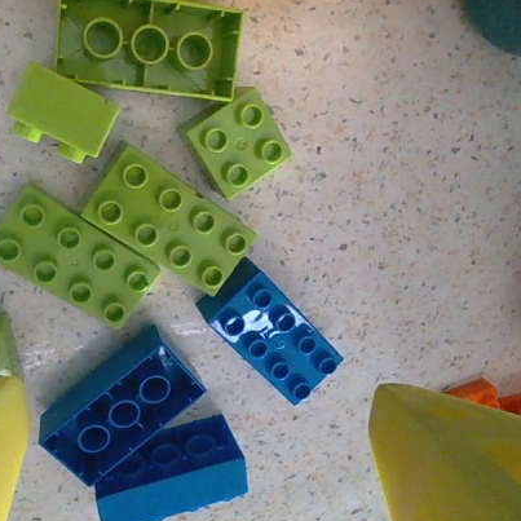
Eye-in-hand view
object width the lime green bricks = 1.2 inches
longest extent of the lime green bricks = 2.5 inches
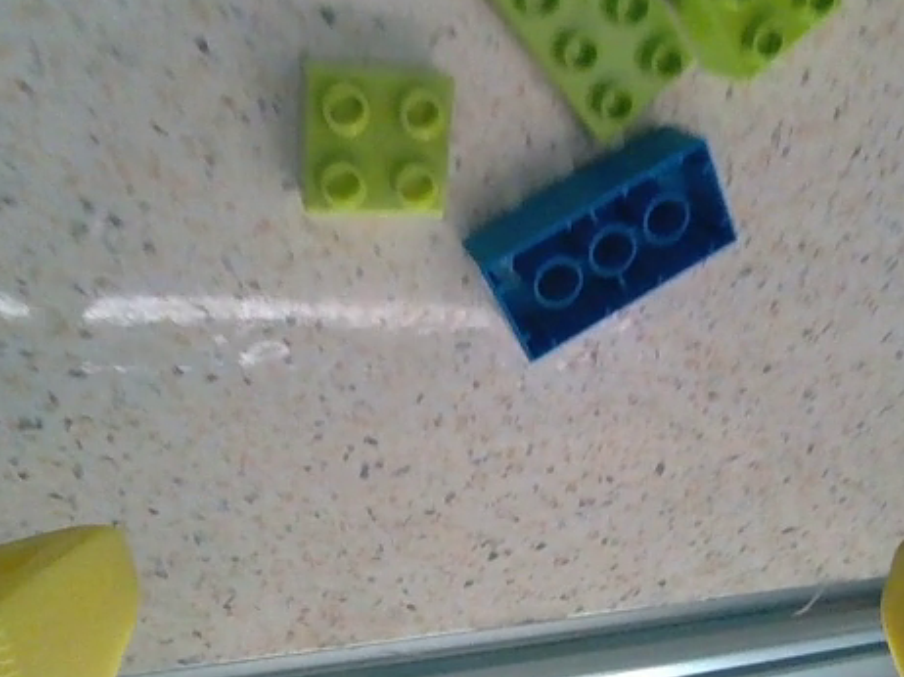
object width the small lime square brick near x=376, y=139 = 1.2 inches
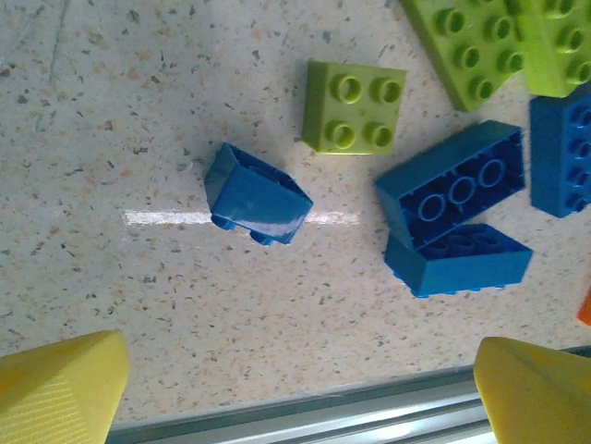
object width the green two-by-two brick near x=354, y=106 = 1.4 inches
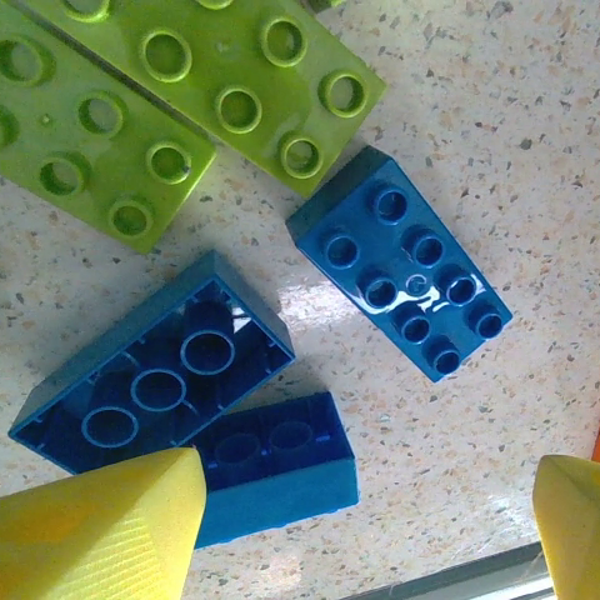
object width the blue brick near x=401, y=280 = 1.2 inches
